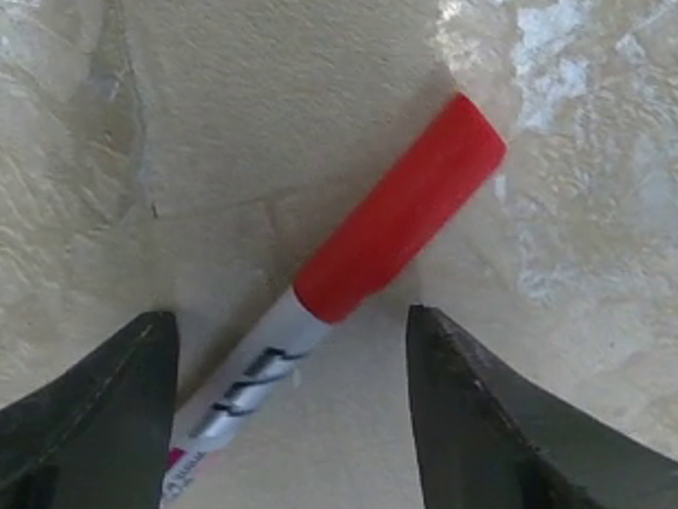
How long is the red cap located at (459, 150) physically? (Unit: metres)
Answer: 0.042 metres.
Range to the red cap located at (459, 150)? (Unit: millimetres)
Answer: 133 millimetres.
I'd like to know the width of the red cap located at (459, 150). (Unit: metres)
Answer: 0.012 metres.
